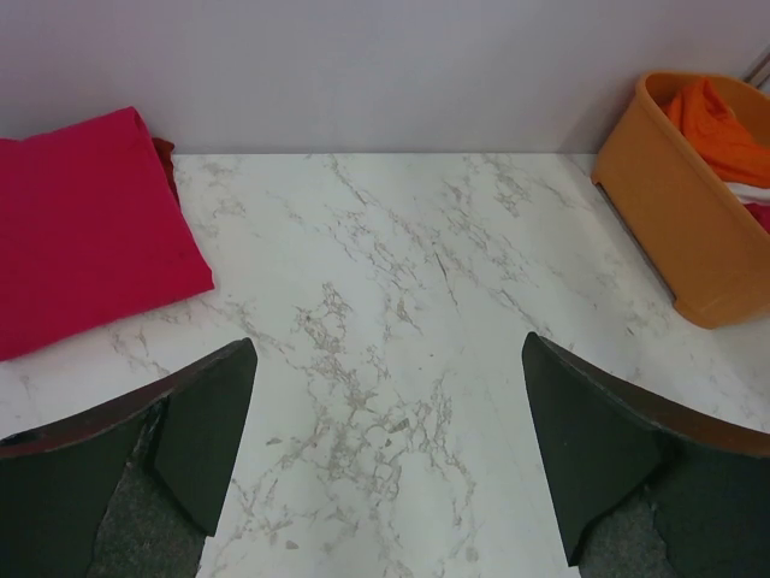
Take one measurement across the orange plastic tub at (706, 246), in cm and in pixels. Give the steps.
Real span ≈ 34.4 cm
Edge pixels: (634, 95), (729, 323)
Span in pixels = √((729 − 634)² + (323 − 95)²) = 247 px
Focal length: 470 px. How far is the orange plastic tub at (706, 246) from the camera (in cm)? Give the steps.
Distance = focal length × real span ÷ span in pixels = 470 × 34.4 ÷ 247 = 65.5 cm
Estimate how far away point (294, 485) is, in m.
0.431
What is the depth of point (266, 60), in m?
0.538
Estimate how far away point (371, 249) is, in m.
0.601
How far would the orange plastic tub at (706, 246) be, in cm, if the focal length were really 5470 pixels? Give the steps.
Distance = focal length × real span ÷ span in pixels = 5470 × 34.4 ÷ 247 = 761.8 cm
